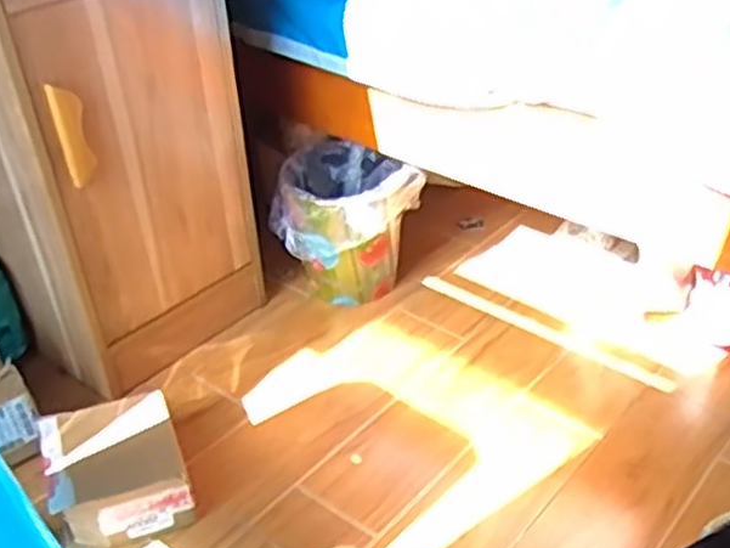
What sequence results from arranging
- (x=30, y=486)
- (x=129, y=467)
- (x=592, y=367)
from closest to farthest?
1. (x=129, y=467)
2. (x=30, y=486)
3. (x=592, y=367)

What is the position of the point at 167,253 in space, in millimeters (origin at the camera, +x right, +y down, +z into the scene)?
(-308, -28, 1325)

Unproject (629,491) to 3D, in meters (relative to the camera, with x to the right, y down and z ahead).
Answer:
(0.378, 0.309, 1.111)

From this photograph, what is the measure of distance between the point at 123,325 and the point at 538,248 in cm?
79.5

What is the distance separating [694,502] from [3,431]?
97.8 cm

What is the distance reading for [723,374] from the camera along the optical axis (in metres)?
1.313

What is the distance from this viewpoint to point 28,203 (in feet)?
3.953

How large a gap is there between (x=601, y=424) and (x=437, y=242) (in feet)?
1.898

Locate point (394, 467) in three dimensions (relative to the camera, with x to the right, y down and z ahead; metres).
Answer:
(0.044, 0.286, 1.183)

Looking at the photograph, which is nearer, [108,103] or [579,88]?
[108,103]

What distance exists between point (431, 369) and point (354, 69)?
0.495m

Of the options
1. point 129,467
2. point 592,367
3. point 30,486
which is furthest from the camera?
point 592,367

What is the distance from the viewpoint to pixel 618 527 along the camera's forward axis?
1.060 meters

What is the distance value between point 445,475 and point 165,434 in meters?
0.395

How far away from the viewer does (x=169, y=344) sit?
53.24 inches

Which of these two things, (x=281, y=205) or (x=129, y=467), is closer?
(x=129, y=467)

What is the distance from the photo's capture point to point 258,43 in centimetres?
148.9

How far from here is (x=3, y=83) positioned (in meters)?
1.083

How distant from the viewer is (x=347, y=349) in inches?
55.35

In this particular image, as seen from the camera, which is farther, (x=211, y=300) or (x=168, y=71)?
(x=211, y=300)

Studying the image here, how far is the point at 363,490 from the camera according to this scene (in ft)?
3.789

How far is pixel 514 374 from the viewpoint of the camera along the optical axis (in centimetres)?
133.9

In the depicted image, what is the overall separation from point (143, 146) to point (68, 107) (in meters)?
0.159
